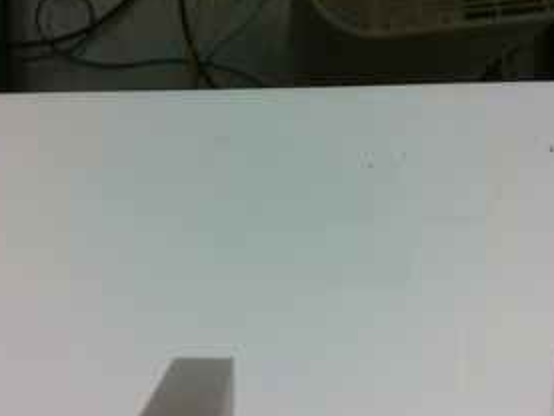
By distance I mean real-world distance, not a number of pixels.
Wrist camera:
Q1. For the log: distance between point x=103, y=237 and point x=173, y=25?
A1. about 110 cm

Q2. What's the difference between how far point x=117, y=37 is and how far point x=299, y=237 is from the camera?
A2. about 101 cm

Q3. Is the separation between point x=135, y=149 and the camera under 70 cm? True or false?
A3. true

